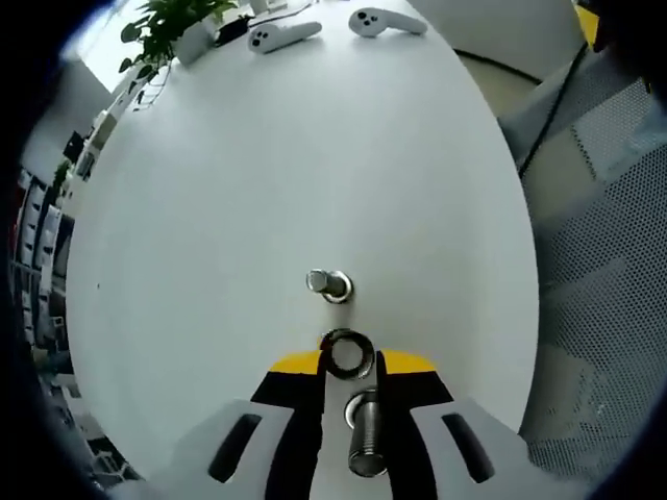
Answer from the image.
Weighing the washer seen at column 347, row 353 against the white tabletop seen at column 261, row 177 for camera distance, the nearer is the washer.
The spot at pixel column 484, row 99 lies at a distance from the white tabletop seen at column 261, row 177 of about 10 inches.
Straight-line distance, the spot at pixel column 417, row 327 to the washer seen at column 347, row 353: 2 inches.
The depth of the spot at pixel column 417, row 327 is 5 inches.
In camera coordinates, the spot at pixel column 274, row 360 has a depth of 6 inches.
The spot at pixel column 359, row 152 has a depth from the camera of 7 inches.
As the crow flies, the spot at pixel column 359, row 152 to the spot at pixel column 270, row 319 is 6 inches.
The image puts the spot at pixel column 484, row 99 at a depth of 7 inches.
